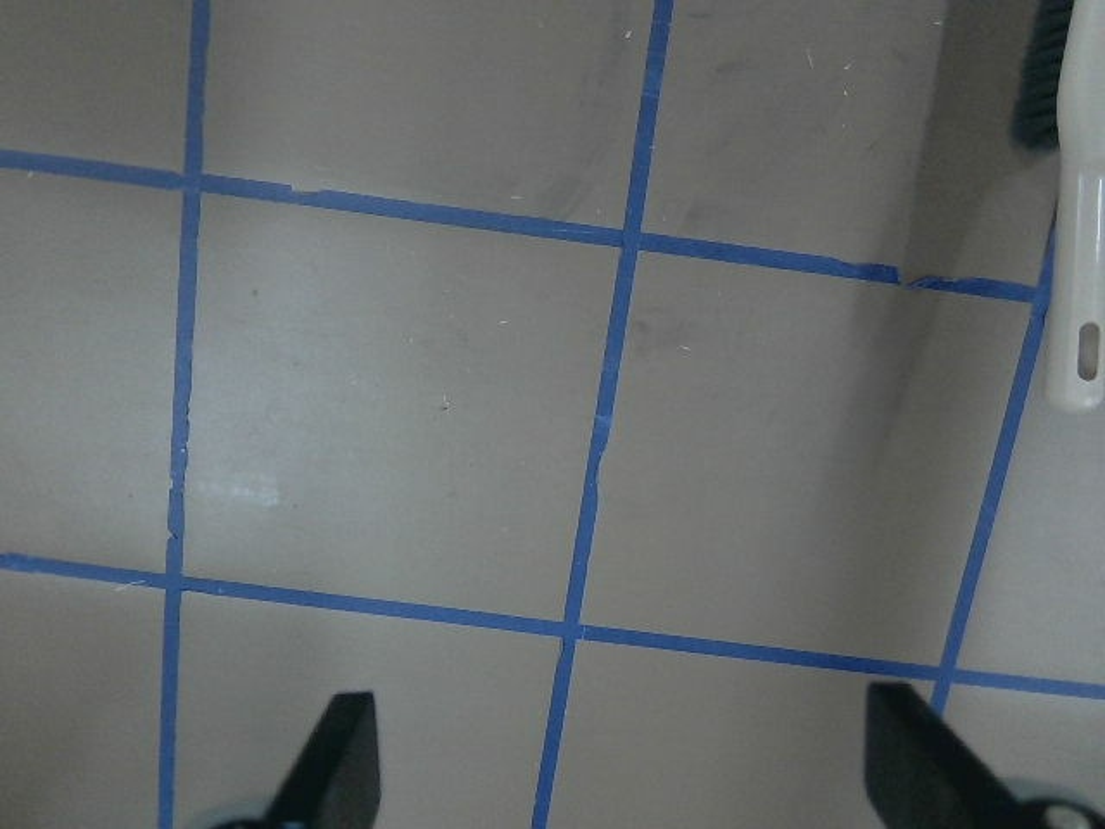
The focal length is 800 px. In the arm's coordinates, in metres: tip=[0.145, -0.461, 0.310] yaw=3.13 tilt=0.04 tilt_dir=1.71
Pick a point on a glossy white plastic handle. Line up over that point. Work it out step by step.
Glossy white plastic handle: pixel (1076, 315)
Going straight down, the gripper lands at: (578, 441)
Gap right in the image ≈ 0.240 m
Gap up in the image ≈ 0.071 m
Image right, in the arm's axes = (cos(yaw), sin(yaw)) = (cos(3.13), sin(3.13)) = (-1.000, 0.012)
Image up, in the arm's axes = (-sin(yaw), cos(yaw)) = (-0.012, -1.000)
Move = gap right × image right + gap up × image up = 0.240 × (-1.000, 0.012) + 0.071 × (-0.012, -1.000) = (-0.241, -0.068) m
Target = tip + move = (0.145, -0.461) + (-0.241, -0.068) = (-0.096, -0.529) m
Length of the move = √((-0.241)² + (-0.068)²) = 0.250 m
Lined up already (within 0.02 m)? 0.250 ≥ 0.02, so no
